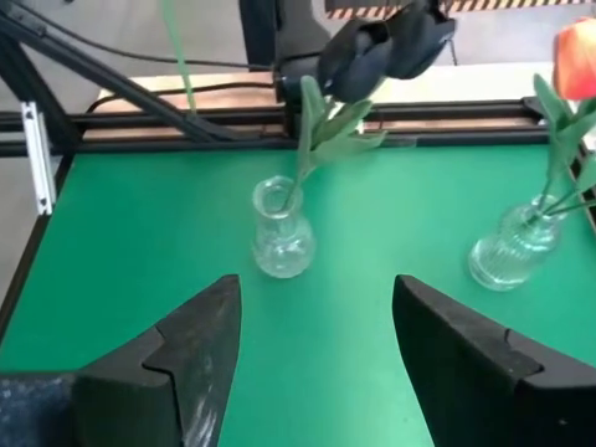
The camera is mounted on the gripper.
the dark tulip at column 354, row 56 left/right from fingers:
right by 30 millimetres
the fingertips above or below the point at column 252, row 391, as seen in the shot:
above
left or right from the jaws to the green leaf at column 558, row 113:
right
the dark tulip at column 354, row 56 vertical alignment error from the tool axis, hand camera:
up by 65 millimetres
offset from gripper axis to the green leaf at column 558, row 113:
right by 177 millimetres, up by 32 millimetres
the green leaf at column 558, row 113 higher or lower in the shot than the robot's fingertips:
higher
